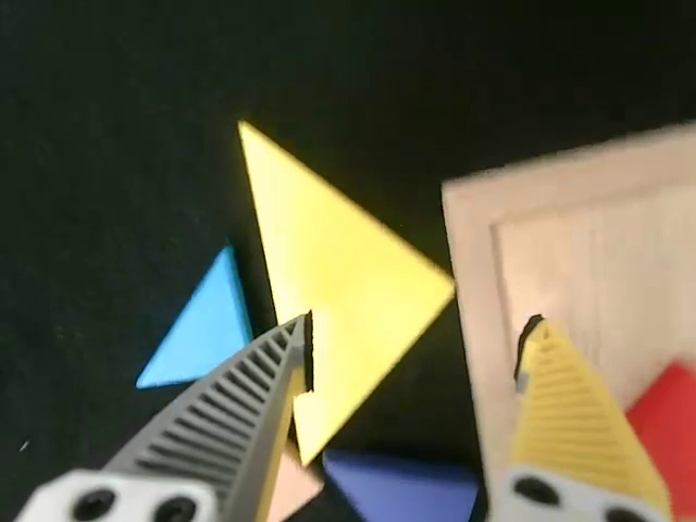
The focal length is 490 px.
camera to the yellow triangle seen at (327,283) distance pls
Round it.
The yellow triangle seen at (327,283) is at a depth of 0.14 m.
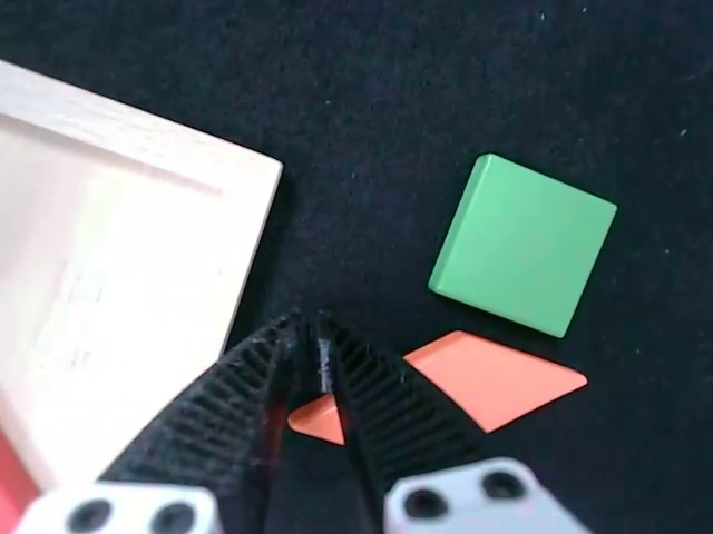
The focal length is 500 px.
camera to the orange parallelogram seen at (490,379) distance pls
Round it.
The orange parallelogram seen at (490,379) is at a depth of 0.13 m.
